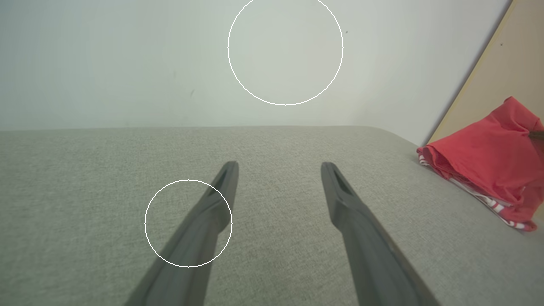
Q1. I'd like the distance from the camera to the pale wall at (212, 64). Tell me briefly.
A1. Looks like 17.6 in.

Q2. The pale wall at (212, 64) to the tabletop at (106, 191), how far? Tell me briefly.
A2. Roughly 14.1 in in a straight line.

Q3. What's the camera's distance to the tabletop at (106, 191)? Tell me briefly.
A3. About 6.3 in.

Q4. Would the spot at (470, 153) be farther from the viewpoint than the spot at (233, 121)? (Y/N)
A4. N

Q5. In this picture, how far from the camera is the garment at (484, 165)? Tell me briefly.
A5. 12.7 in or so.

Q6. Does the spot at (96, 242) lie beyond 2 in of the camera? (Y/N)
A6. Y

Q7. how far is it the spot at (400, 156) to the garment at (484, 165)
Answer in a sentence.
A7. The distance is about 4.8 in.

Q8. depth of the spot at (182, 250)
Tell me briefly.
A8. 2.4 in or so.

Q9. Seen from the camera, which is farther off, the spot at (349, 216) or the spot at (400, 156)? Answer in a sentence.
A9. I'd go with the spot at (400, 156).

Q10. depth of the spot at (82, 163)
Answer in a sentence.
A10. I'd say 7.1 in.

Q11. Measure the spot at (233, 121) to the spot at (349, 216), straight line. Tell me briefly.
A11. About 19.3 in, straight-line.

